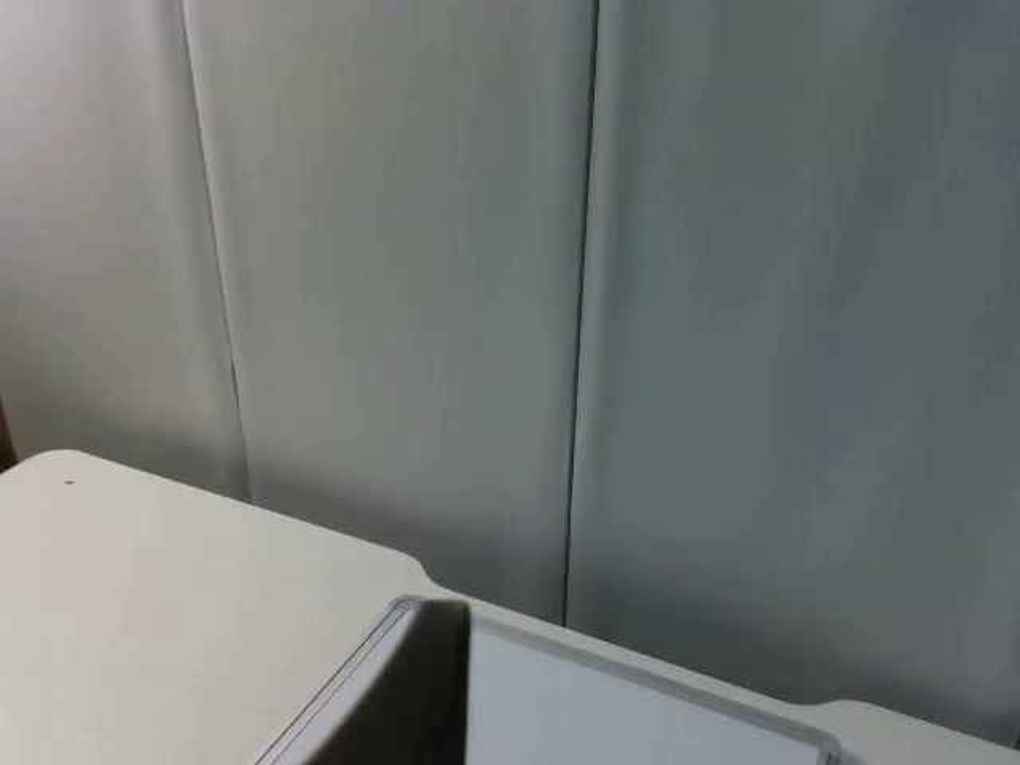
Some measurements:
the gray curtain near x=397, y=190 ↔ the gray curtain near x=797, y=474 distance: 40.7 centimetres
